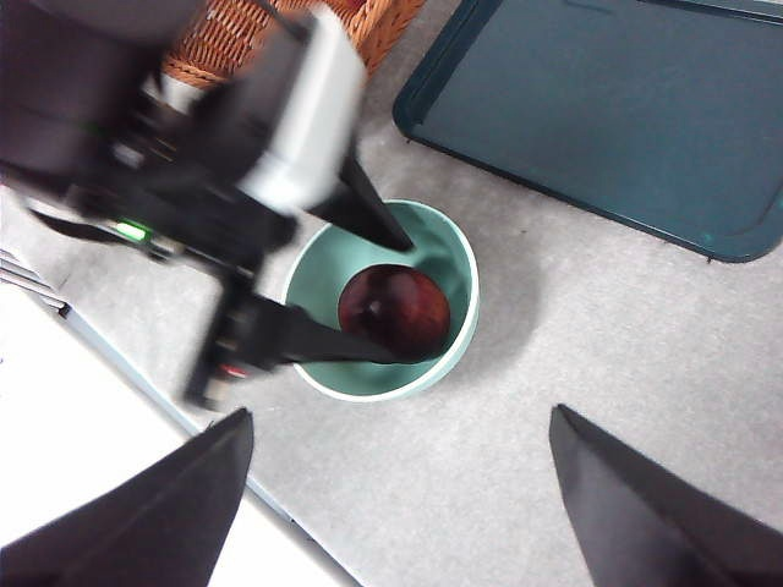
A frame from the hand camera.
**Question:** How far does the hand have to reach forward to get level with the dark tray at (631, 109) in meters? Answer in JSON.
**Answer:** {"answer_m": 0.259}

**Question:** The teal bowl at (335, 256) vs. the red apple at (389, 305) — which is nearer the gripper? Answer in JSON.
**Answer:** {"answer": "red apple"}

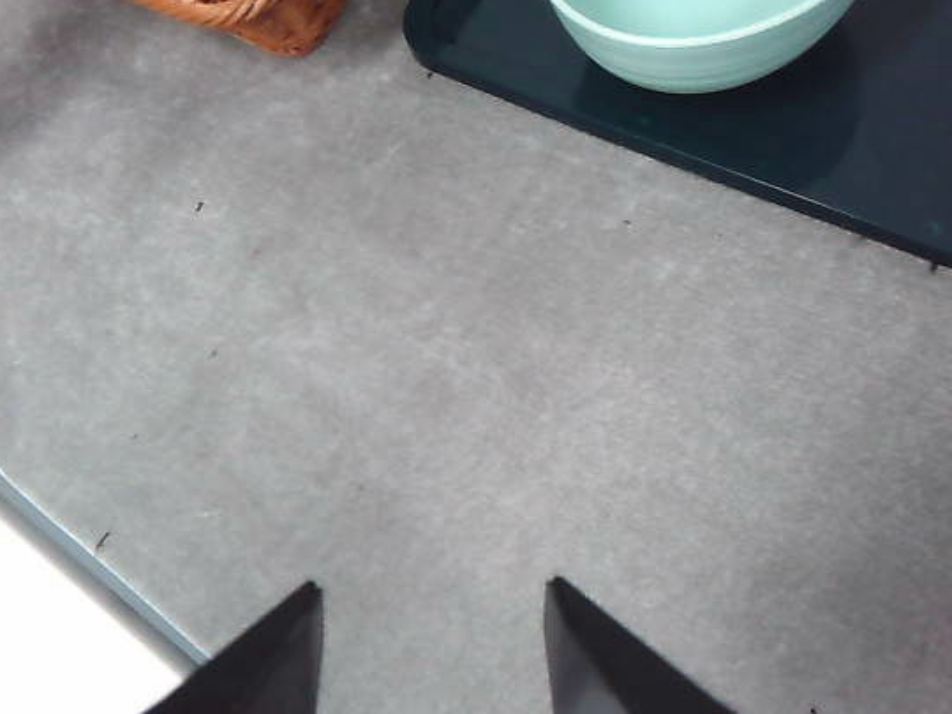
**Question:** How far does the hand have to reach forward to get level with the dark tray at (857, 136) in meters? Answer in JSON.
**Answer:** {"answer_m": 0.193}

